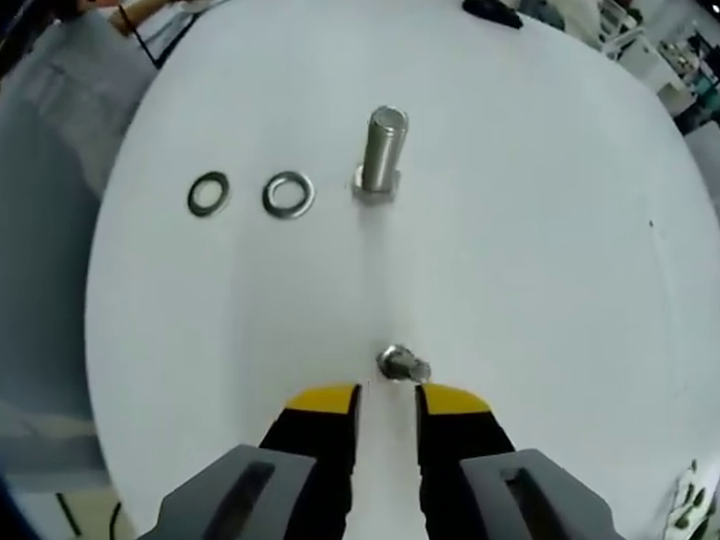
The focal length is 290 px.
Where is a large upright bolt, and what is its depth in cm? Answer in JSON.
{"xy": [380, 154], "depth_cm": 14.4}
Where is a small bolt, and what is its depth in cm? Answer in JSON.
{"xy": [403, 362], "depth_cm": 15.2}
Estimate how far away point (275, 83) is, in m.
0.211
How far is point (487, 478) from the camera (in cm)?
5.1
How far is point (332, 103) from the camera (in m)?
0.209
